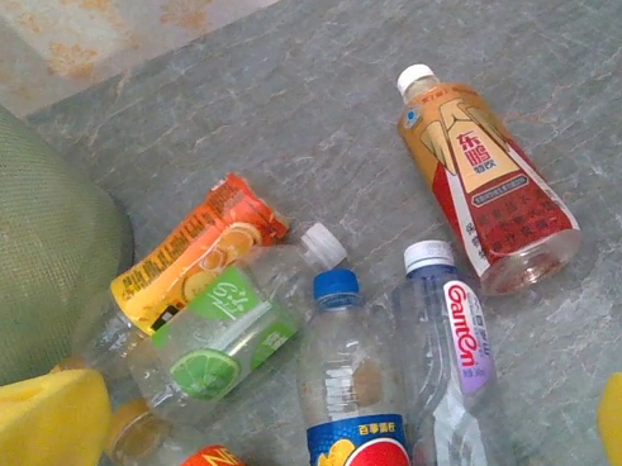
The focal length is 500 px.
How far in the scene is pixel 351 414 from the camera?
27.7cm

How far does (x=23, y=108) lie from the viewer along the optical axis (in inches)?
23.62

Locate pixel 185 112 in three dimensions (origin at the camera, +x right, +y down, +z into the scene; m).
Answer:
(-0.128, -0.124, 0.514)

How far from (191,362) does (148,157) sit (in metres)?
0.251

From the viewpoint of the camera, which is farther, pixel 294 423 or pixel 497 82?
pixel 497 82

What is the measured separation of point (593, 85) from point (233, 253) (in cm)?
30.6

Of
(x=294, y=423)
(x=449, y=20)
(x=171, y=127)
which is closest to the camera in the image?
(x=294, y=423)

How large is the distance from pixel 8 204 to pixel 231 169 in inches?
7.15

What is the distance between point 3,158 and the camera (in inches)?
12.91

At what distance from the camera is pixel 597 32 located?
38.3 centimetres

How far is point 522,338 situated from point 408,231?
111 millimetres

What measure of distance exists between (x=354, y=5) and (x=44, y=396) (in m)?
0.496

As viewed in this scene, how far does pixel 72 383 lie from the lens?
0.290 feet

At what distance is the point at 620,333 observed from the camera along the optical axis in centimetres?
29.1

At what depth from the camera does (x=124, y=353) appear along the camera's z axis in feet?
1.213

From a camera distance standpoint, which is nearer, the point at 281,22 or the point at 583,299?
the point at 583,299

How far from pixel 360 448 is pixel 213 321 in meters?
0.125

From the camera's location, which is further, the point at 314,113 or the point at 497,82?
the point at 314,113

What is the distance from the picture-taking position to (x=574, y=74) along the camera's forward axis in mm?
375

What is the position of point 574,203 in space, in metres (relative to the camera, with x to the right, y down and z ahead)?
(0.186, -0.021, 0.333)

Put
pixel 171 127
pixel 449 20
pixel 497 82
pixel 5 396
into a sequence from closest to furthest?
pixel 5 396 < pixel 497 82 < pixel 449 20 < pixel 171 127

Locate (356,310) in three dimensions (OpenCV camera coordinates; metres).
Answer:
(0.030, 0.050, 0.322)

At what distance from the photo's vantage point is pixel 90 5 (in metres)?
0.510
